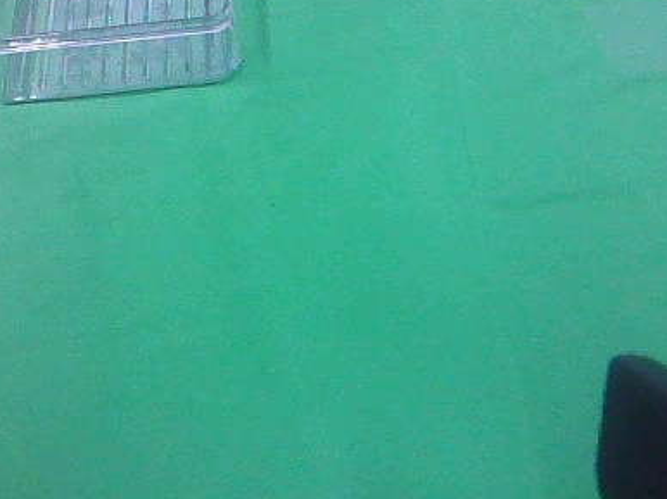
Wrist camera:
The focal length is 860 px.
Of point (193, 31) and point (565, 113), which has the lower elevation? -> Point (565, 113)
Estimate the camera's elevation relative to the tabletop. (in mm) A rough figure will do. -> 329 mm
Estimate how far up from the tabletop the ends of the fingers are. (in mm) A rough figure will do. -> 211 mm
